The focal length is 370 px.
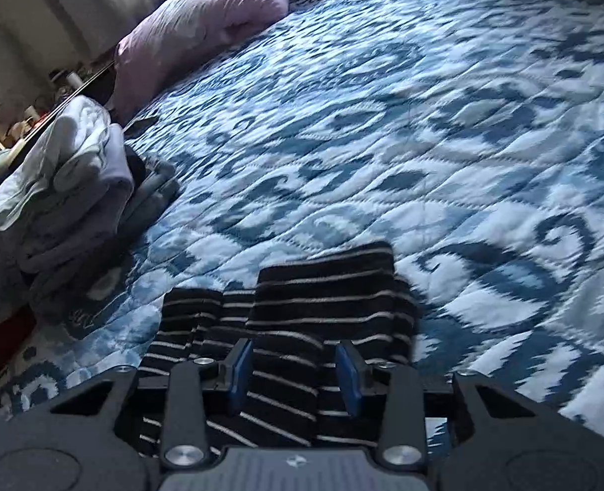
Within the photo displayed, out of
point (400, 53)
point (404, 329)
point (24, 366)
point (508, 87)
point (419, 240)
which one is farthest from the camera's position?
point (400, 53)

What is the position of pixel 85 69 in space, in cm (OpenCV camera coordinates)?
(-109.2, -91.1, 151.4)

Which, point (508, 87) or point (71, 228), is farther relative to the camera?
point (71, 228)

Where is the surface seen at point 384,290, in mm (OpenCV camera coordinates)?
(41, 22, 180)

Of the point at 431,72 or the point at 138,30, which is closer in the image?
the point at 431,72

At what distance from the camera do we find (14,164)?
1.011 meters

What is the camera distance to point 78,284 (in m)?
0.376

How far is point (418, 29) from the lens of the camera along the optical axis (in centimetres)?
48.6

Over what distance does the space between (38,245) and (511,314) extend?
45.4cm

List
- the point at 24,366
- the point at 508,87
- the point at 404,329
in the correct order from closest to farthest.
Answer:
the point at 404,329 < the point at 508,87 < the point at 24,366

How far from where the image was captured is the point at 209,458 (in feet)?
0.180

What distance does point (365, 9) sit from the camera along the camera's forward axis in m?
0.728

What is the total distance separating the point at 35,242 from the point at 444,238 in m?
0.420

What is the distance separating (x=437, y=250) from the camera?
0.213 m

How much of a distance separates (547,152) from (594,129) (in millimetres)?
55

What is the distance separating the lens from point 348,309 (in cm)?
18.4

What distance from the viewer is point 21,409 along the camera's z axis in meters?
0.297

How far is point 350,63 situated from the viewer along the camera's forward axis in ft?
1.600

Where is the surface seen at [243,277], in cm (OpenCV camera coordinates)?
(-4.4, 2.4, 27.4)

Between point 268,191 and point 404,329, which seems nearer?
point 404,329

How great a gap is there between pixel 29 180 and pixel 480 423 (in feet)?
1.588

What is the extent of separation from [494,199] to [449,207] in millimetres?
31

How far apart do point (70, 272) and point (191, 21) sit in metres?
0.927
